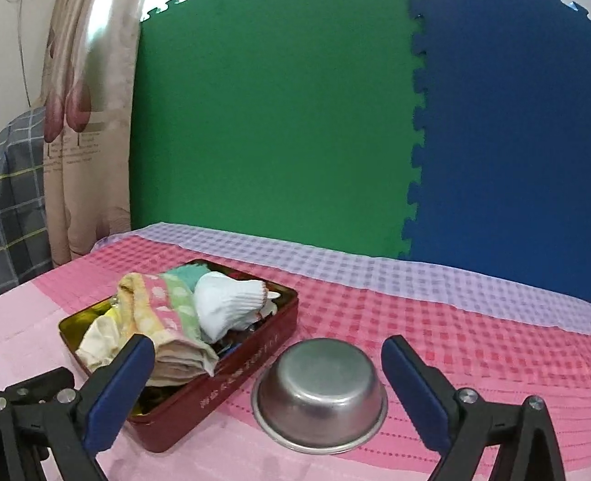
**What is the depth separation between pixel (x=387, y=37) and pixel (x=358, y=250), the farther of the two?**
17 centimetres

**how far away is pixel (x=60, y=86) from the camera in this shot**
44 centimetres

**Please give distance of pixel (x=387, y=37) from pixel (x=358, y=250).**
45 centimetres

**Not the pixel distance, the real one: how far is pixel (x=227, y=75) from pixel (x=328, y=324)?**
57 centimetres

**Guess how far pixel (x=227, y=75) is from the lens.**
56 centimetres

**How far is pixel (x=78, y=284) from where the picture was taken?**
38 centimetres

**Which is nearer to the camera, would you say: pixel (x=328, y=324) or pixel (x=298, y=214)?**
Pixel (x=328, y=324)

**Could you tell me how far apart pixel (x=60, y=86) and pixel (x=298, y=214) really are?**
71 centimetres

